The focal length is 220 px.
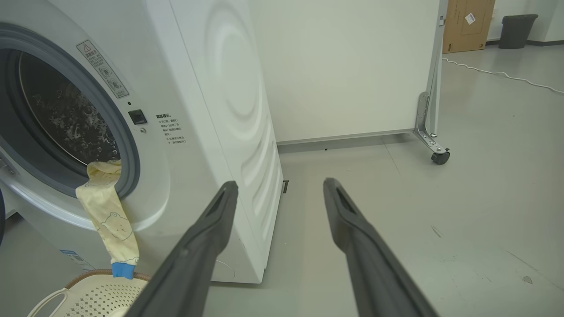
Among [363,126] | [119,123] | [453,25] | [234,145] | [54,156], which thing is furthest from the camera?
[453,25]

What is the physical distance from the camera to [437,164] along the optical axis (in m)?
0.756

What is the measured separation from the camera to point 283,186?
836 millimetres

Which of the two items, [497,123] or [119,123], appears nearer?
[119,123]

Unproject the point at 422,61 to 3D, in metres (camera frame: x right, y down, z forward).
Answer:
(0.476, -0.313, 0.708)

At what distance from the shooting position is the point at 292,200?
29.95 inches

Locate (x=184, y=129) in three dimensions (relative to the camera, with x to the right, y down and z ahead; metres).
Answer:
(-0.134, -0.034, 0.297)

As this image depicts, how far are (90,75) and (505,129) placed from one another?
1.300 m

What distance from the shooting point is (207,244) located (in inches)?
2.94

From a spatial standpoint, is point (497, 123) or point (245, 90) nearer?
point (245, 90)

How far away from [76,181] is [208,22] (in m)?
0.453

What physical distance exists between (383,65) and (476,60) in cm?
136.6

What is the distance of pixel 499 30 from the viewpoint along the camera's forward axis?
5.182 feet

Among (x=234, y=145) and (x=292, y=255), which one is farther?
(x=292, y=255)

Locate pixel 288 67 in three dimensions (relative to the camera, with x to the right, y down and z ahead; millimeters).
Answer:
(27, -310, 761)

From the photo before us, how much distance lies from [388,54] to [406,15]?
118 mm

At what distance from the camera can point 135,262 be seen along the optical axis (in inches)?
17.53

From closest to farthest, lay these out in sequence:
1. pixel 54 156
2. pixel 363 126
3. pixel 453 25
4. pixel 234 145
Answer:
pixel 234 145
pixel 54 156
pixel 363 126
pixel 453 25

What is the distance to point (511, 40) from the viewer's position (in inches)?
58.83

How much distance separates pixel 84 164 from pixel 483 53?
242.3 cm

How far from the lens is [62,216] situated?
463 millimetres

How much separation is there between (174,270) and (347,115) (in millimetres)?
854

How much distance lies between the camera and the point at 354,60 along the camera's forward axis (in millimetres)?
727
